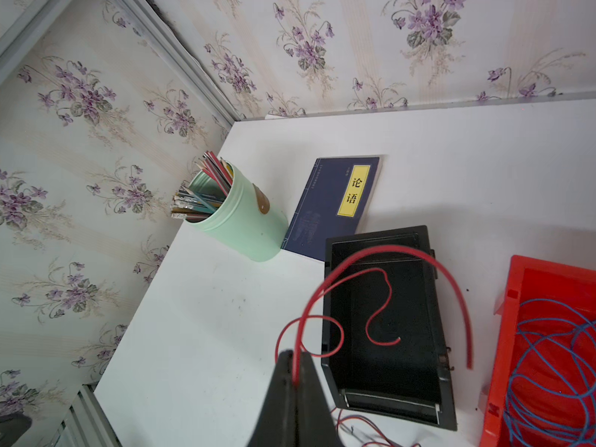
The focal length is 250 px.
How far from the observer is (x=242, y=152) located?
2.092 ft

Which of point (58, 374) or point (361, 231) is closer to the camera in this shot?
point (361, 231)

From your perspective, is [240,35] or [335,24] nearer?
[335,24]

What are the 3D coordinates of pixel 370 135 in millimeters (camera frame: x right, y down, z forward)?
(134, -153, 470)

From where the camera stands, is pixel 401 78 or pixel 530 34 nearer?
pixel 530 34

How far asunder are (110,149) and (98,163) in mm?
38

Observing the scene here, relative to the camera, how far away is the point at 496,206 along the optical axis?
33.0 centimetres

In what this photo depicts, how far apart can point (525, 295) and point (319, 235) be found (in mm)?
258

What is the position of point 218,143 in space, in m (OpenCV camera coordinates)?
(-0.238, -0.222, 0.740)

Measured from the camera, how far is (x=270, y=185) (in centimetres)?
53.8

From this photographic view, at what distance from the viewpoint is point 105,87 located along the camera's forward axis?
19.90 inches

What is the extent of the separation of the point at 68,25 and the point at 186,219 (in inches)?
16.88

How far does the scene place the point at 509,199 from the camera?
1.072 ft

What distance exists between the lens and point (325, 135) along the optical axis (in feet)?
1.722

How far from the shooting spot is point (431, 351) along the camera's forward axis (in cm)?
29.4

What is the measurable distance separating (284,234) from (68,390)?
59.5 centimetres

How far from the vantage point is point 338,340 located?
0.298m

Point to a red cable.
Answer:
(376, 269)
